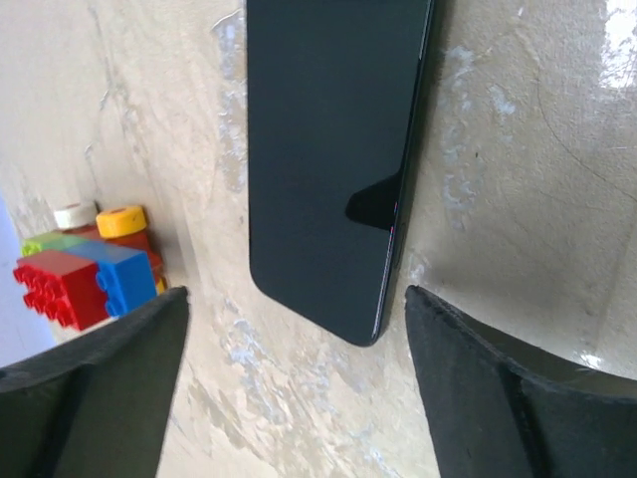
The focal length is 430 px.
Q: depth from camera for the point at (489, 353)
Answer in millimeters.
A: 91 mm
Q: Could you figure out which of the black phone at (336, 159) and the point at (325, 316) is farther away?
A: The point at (325, 316)
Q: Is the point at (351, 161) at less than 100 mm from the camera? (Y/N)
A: N
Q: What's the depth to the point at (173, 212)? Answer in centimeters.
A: 24.2 cm
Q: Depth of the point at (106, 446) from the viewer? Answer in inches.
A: 3.3 in
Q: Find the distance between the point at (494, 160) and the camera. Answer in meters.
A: 0.129 m
